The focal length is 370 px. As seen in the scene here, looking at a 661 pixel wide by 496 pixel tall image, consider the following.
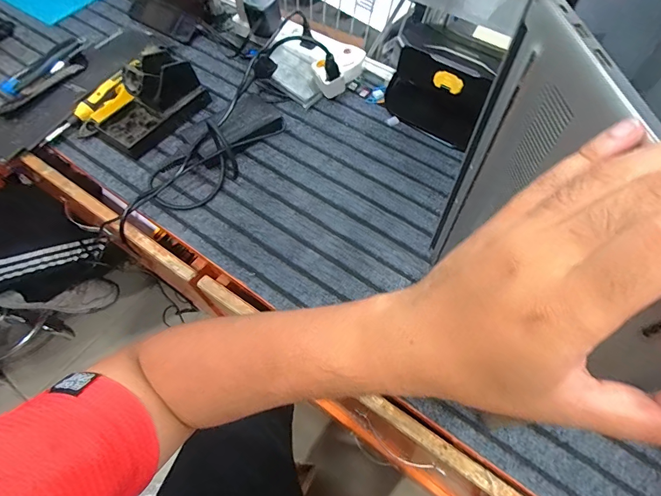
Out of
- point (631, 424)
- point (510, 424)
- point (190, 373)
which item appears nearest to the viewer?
point (631, 424)

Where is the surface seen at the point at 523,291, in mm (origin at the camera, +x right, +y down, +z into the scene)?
(73, 17, 137)

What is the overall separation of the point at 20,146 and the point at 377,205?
0.553 m

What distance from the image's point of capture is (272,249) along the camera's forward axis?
1.640 ft

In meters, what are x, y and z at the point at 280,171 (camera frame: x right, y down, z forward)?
(-0.073, -0.115, 0.565)

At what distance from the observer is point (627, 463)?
36.3 cm

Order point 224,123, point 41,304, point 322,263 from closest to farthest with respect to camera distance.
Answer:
1. point 322,263
2. point 224,123
3. point 41,304

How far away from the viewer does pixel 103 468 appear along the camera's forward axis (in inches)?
9.12

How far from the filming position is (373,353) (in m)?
0.192

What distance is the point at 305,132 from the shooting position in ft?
1.966

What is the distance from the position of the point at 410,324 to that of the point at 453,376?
0.032 metres

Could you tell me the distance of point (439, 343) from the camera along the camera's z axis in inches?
6.64

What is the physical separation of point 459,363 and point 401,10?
614 millimetres

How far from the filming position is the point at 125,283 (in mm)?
1394

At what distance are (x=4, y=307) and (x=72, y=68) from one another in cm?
82.4

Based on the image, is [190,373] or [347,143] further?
[347,143]

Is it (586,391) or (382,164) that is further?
(382,164)

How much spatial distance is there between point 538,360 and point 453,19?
55.7 cm

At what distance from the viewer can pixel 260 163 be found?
0.575 meters

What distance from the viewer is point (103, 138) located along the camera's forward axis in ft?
2.000

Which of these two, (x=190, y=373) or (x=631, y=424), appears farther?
(x=190, y=373)

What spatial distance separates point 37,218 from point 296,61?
0.625 metres

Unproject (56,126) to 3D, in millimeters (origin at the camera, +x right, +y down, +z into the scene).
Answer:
(-417, -185, 595)
